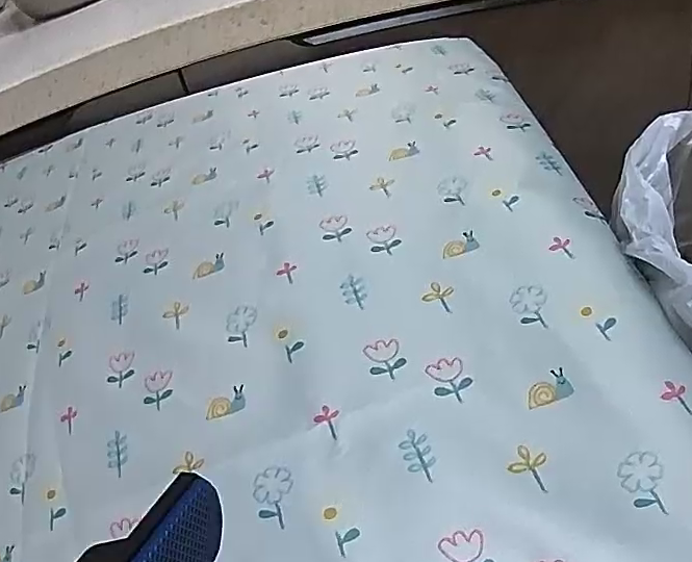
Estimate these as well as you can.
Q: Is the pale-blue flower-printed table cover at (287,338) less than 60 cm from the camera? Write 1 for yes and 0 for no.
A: 1
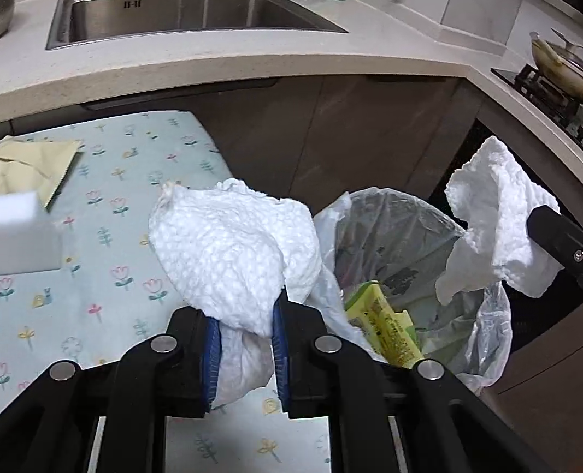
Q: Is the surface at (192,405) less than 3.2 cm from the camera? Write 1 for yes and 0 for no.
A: 0
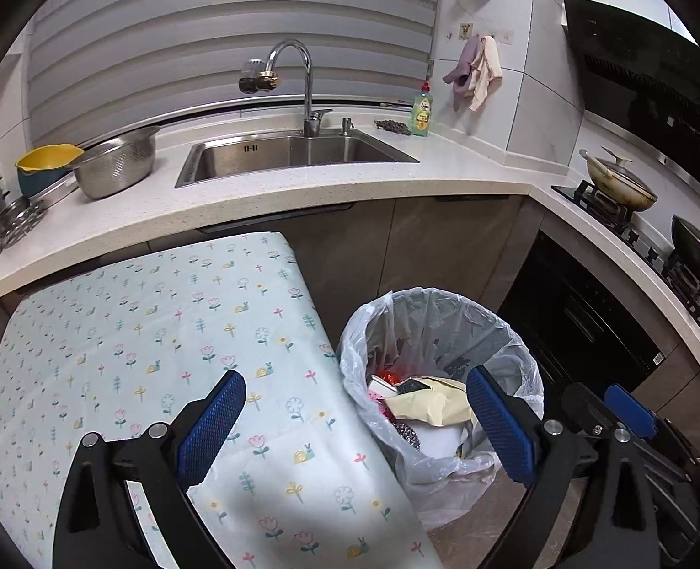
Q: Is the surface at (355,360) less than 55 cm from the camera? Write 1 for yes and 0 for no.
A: 1
